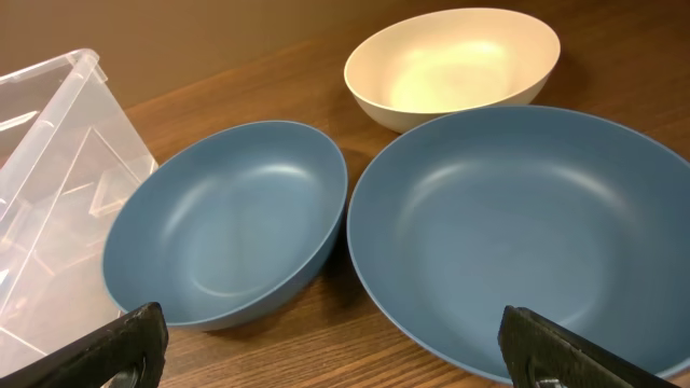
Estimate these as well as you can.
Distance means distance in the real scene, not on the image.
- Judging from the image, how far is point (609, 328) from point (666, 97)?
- I'd say 232 millimetres.
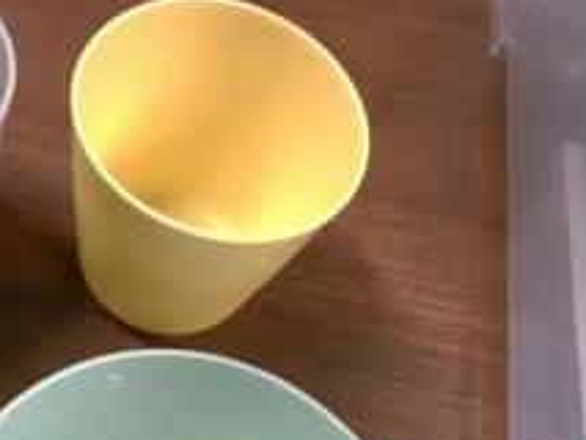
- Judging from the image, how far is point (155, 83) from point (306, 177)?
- I'd say 52 millimetres.
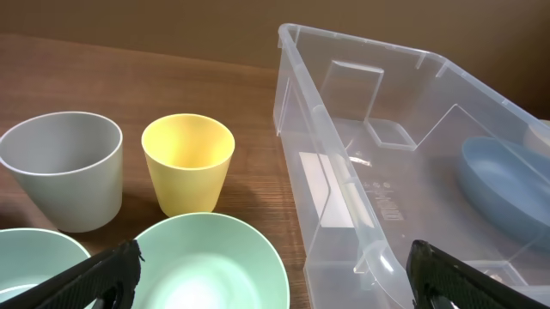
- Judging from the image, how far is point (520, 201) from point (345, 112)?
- I'd say 265 millimetres.
